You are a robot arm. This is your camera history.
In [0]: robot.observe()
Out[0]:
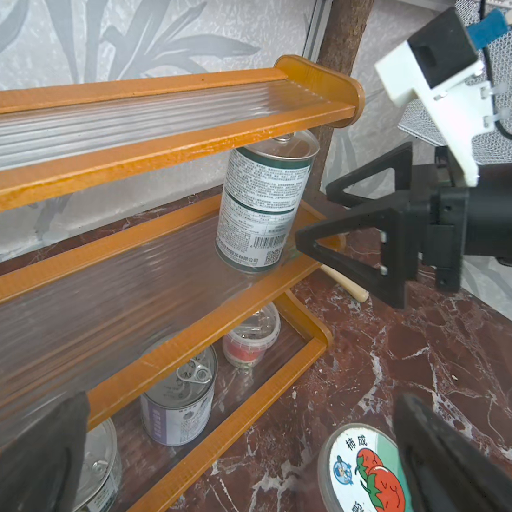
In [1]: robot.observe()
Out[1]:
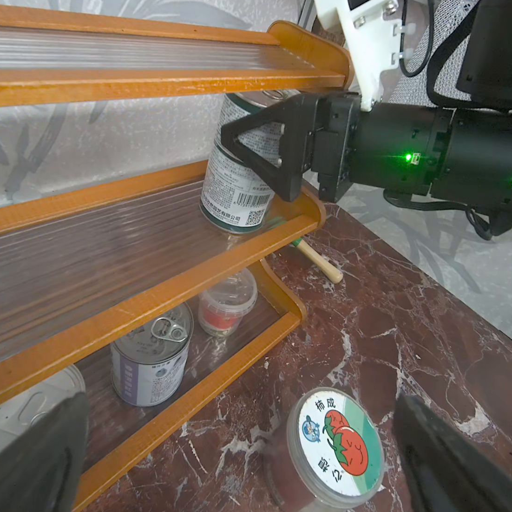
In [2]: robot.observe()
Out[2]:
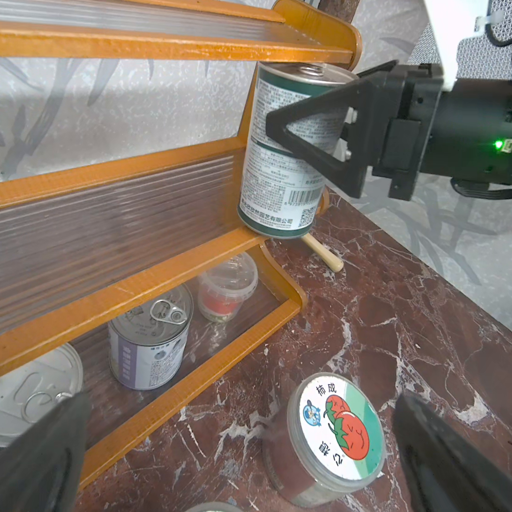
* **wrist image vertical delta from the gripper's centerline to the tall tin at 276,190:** up by 0.006 m
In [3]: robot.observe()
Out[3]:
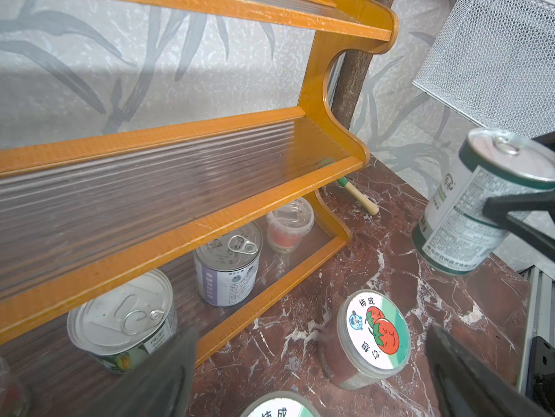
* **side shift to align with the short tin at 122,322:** left by 0.163 m
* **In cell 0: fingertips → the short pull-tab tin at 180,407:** 0.198 m
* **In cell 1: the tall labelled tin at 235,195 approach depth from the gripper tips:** 0.204 m
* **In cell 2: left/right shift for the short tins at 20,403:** left by 0.157 m
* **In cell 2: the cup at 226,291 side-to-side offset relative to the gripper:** left by 0.012 m
